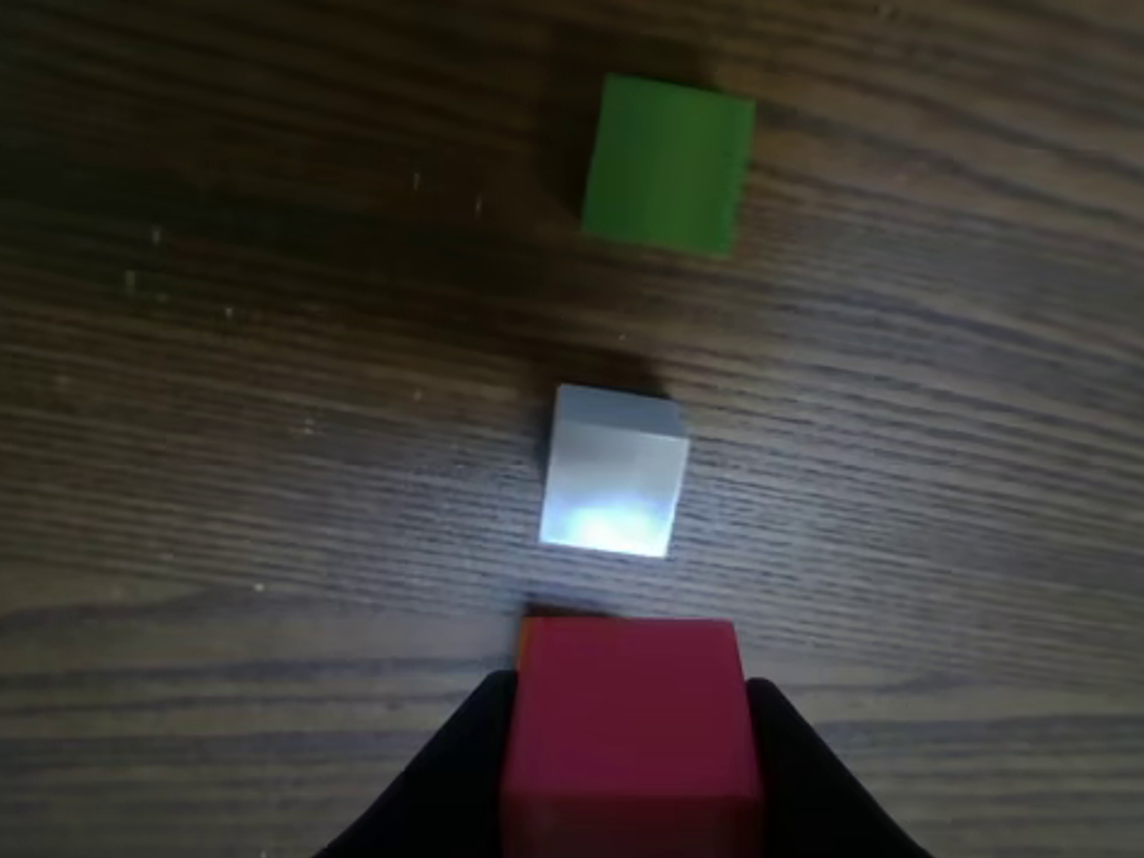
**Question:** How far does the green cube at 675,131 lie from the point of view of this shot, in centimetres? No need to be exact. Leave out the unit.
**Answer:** 13

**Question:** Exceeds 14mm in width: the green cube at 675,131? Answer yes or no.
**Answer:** yes

